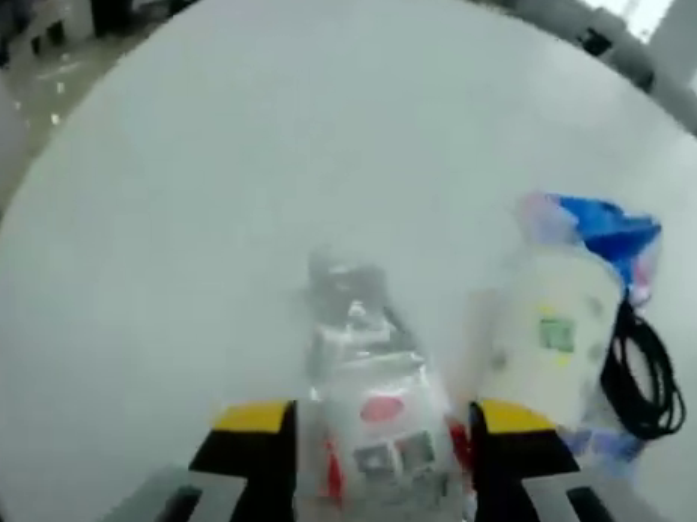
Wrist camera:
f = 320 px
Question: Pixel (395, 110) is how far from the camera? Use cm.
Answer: Approximately 26.7 cm

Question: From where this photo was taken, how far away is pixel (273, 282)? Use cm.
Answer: Approximately 17.5 cm

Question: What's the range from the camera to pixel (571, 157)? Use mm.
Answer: Approximately 286 mm

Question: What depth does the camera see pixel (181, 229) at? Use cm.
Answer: Approximately 18.4 cm

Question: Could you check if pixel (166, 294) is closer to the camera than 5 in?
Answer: No

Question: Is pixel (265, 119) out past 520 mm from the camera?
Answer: No

